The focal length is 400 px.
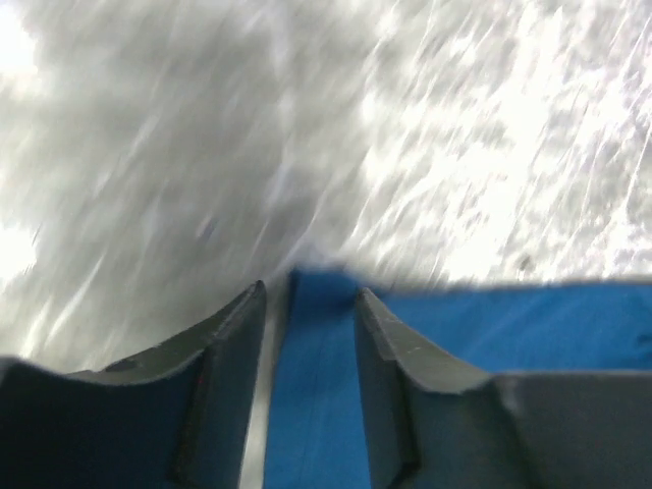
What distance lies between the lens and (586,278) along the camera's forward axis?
26.0cm

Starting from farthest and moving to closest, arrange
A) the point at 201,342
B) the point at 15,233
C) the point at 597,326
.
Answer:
the point at 597,326
the point at 15,233
the point at 201,342

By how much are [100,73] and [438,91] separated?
0.118 m

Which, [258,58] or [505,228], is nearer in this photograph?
[258,58]

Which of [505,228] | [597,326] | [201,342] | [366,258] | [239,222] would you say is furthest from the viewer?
[597,326]

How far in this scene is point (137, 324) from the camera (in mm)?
137

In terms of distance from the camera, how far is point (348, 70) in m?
0.138

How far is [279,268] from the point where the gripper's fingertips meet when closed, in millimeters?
16

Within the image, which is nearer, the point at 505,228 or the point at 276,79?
the point at 276,79

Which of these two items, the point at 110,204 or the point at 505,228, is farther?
the point at 505,228

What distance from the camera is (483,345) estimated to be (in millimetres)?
226

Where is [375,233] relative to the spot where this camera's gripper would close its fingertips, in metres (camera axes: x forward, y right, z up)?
(0.019, 0.027, 0.023)

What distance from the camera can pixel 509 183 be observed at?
0.195 m

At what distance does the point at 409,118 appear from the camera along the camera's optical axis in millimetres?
156

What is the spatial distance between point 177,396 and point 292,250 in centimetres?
9.4

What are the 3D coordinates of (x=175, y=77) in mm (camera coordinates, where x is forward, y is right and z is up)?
(115, -43, 49)

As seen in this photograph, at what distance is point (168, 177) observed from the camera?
0.124 m

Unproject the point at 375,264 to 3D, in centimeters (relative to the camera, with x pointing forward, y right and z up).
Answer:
(17.5, 2.2, -0.8)

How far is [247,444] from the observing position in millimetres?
180

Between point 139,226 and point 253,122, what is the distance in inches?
1.94

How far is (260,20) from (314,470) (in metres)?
0.200

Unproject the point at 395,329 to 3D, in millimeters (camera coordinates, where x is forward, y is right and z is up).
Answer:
(100, 18, -21)

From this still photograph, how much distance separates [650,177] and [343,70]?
9.16 inches

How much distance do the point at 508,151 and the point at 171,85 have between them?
0.490 ft

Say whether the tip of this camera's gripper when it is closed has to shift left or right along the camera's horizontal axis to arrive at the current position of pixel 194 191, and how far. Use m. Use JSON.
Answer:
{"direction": "left", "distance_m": 0.036}

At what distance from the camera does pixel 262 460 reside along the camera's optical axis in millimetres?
188

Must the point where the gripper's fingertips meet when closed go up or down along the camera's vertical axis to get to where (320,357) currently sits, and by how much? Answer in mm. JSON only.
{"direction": "down", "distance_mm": 31}
